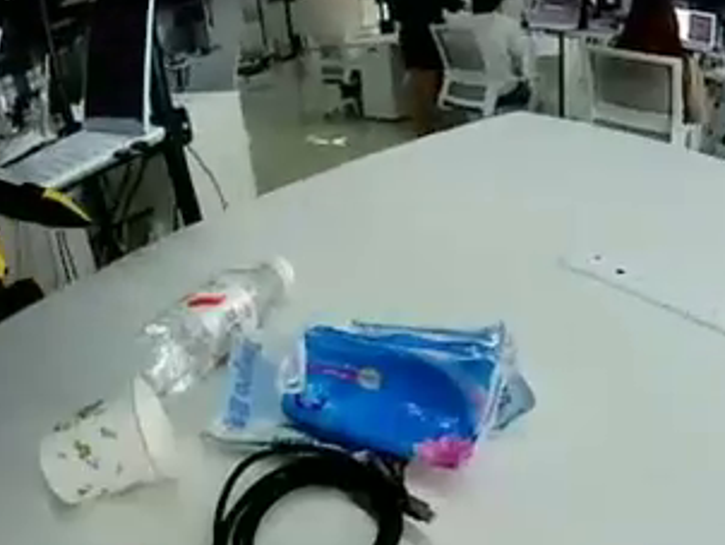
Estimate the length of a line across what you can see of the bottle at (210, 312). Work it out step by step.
Real span ≈ 5.1 cm
Edges: (194, 291), (232, 341)
Span in pixels = √((232 - 194)² + (341 - 291)²) = 63 px
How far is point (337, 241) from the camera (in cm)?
57.0
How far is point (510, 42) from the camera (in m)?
2.324
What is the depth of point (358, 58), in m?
4.030
